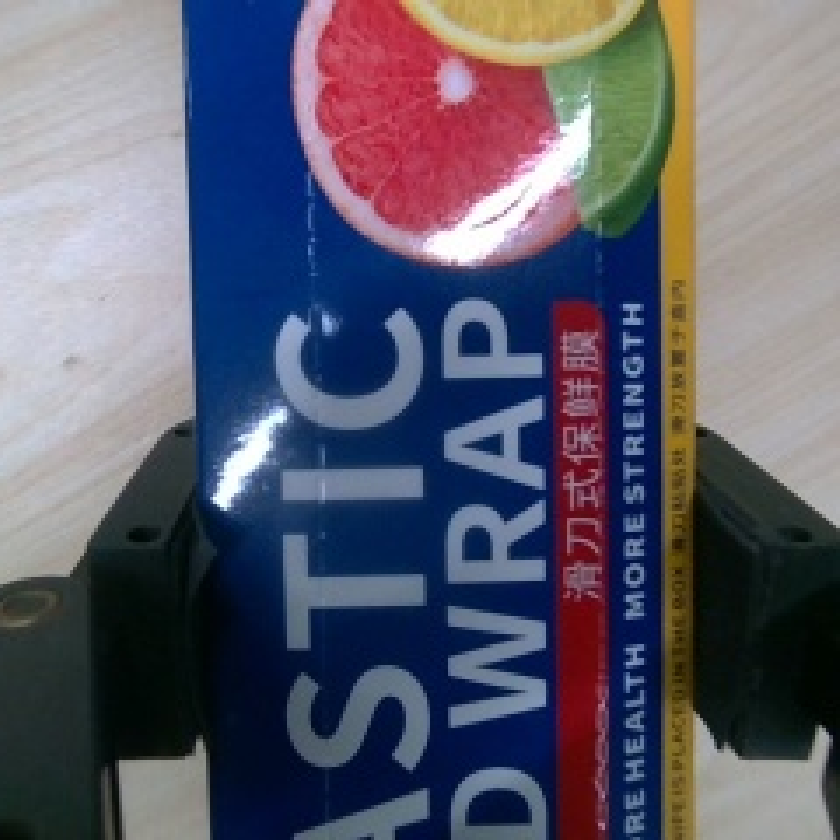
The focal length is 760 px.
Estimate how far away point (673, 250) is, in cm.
8.3
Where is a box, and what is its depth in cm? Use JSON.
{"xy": [442, 148], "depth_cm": 8.1}
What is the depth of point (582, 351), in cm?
8.2
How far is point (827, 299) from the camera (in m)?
0.182
